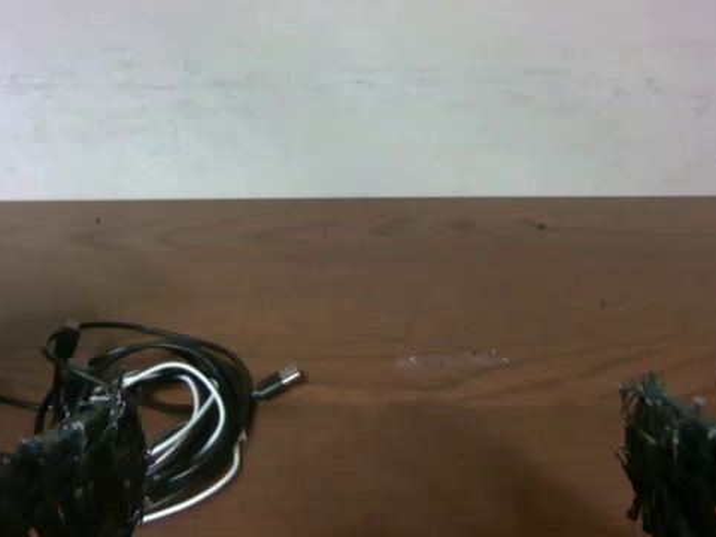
<question>how far forward along the gripper's pointing direction is the small plug at column 279, row 381 relative to the finger tips
No need to be exact.</question>
<answer>About 8 inches.</answer>
<question>what sideways move puts the gripper in line with the small plug at column 279, row 381? No need to be exact.</question>
<answer>Left: 3 inches.</answer>
